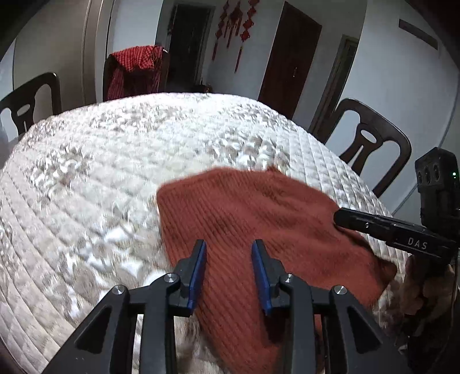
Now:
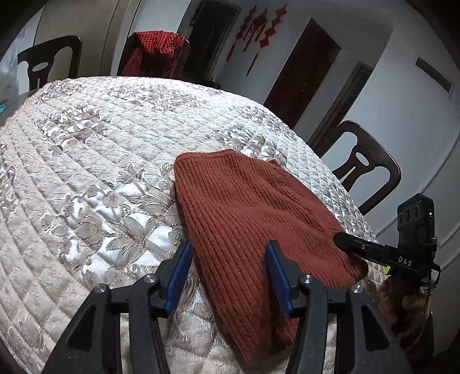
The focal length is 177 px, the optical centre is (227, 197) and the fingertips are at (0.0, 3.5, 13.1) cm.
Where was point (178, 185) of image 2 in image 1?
[163, 222]
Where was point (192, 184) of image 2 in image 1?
[177, 219]
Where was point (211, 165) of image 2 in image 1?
[196, 191]
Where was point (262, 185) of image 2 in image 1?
[259, 202]
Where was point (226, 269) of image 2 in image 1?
[223, 313]
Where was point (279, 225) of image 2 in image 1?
[285, 251]
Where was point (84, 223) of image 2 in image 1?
[79, 278]
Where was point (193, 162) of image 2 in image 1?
[174, 194]
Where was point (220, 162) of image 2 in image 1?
[206, 186]
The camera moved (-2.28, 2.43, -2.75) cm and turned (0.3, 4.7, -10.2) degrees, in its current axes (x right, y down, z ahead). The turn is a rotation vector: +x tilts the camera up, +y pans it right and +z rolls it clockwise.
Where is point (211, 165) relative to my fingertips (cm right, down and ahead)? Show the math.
Same point in image 1: (196, 191)
Lens distortion: small
With the camera's turn undone = (196, 191) rotated by (-0.3, -4.7, 10.2) degrees = (182, 185)
Shift in x = 182 - 211 = -29 px
Pixels from centre = 182 - 227 = -45 px
Depth = (focal length × move right - pixels from centre × move ahead) / shift = (177 × (-2.28) - (-45) × (-2.75)) / (-29) = (-403.56 - 123.75) / (-29) = -527.31 / (-29) = 18.2 cm
Right of the camera = (x - centre x) × depth / focal length = (211 - 227) × 18.2 / 177 = -1.6 cm
Down from the camera = (y - centre y) × depth / focal length = (165 - 197) × 18.2 / 177 = -3.3 cm
Offset = (right, down, depth) - fingertips = (-1.6, -3.3, 18.2) - (0.0, 3.5, 13.1) = (-1.6, -6.8, 5.1) cm
If I closed now, would that point be between the fingertips? no
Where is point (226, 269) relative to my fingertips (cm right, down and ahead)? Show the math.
Same point in image 1: (223, 313)
Lens distortion: too large to triangulate
Depth ≈ 11.7 cm
Right of the camera ≈ 0.0 cm
Down from the camera ≈ 5.0 cm
Offset = (right, down, depth) - fingertips = (0.0, 5.0, 11.7) - (0.0, 3.5, 13.1) = (0.0, 1.5, -1.4) cm
If I closed now, would that point be between the fingertips? maybe
